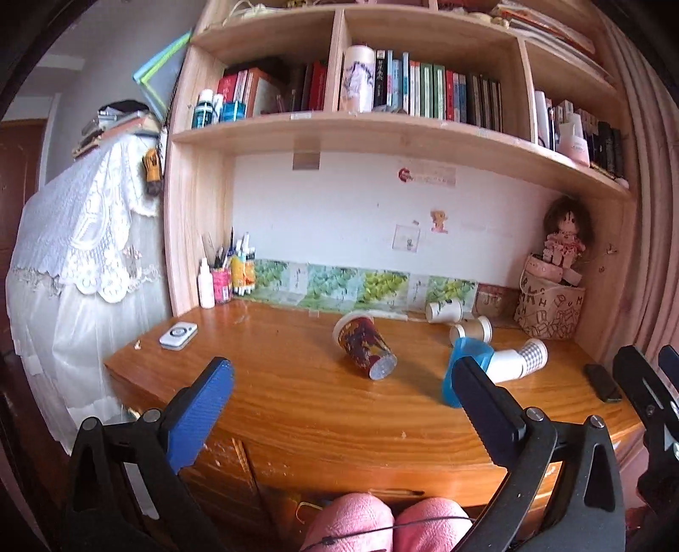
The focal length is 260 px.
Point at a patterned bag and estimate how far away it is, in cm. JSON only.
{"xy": [548, 311], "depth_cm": 55.1}
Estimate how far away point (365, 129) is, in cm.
44.0
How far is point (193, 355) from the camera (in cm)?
43.7
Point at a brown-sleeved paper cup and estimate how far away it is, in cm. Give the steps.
Position in the image: (357, 334)
Endpoints: (351, 358), (379, 333)
Size in the image = sqrt((379 - 351)^2 + (358 - 333)^2) = 38 px
Real size: about 6.4 cm
Distance from the camera = focal length * real size / size in the image = 260 * 6.4 / 38 = 43.8 cm
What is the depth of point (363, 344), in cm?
43.4
